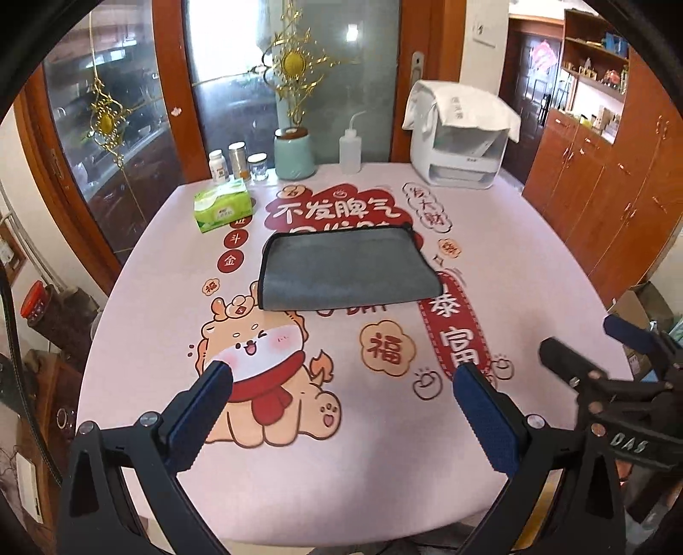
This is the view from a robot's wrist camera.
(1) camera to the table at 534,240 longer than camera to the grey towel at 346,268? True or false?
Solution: true
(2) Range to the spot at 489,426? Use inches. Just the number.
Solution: 3.0
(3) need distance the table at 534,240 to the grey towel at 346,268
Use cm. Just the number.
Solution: 51.6
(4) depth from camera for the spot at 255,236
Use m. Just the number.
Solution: 0.531
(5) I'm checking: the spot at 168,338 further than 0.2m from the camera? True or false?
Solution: true
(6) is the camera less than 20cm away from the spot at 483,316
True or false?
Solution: false
